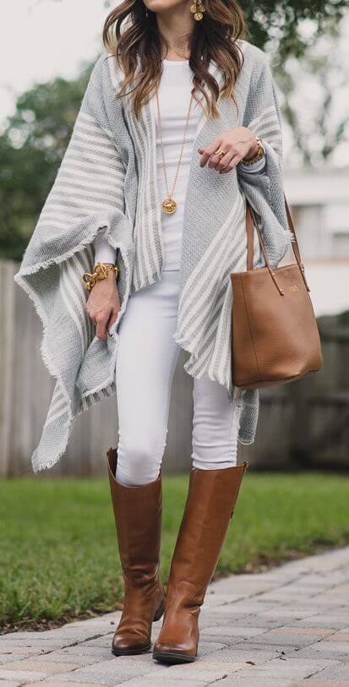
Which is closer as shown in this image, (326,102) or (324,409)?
(324,409)

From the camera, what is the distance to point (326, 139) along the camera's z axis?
44095 mm

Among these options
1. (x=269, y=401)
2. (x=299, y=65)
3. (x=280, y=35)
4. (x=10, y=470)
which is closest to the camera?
(x=280, y=35)

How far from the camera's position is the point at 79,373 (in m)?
5.39

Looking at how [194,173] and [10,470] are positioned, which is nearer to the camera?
[194,173]

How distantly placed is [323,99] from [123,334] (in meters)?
38.0

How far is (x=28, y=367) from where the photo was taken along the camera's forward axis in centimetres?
1551

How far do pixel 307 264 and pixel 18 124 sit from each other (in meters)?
5.11

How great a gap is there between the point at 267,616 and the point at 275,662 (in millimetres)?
1443

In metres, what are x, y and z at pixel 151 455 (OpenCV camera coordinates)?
(-0.06, 0.31, 5.06)

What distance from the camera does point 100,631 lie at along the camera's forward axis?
5.69 m

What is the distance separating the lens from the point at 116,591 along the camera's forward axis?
22.5ft

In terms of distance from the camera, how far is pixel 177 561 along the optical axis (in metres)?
5.13

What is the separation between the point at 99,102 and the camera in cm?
540

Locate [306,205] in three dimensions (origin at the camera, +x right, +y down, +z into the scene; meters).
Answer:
(2.24, -2.34, 31.37)

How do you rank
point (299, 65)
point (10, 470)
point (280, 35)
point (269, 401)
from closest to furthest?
point (280, 35)
point (10, 470)
point (269, 401)
point (299, 65)

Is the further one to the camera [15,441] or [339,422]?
[339,422]

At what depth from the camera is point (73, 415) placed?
534cm

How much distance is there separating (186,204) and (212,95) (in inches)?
12.5

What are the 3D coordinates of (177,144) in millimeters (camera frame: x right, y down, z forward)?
(7, -566, 5243)

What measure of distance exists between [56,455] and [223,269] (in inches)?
28.1

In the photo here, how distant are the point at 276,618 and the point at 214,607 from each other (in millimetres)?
465

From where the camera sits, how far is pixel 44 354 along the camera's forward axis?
5354 mm
